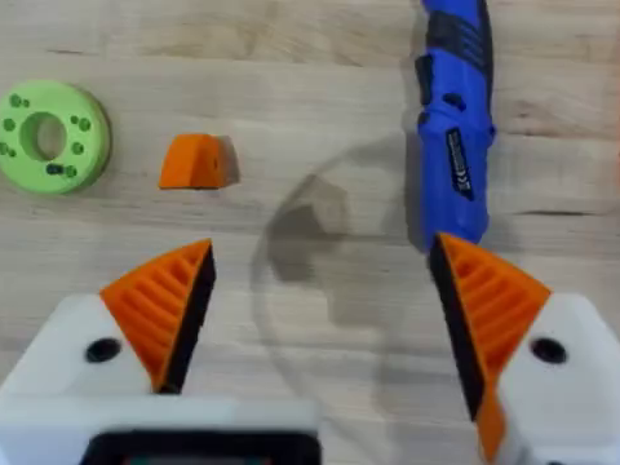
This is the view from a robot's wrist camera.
What's the z-distance of the blue screwdriver at (454, 116) from the camera?
Roughly 328 millimetres from the viewpoint.
Compute the depth of point (386, 123) in camera coordinates.
It's roughly 370 millimetres from the lens.
Who is nearer to the camera, point (481, 204) or point (0, 299)?
It's point (481, 204).
Quick one: depth of point (521, 163)?
Point (521, 163) sits about 367 millimetres away.
depth from camera for point (144, 230)
388 millimetres from the camera.
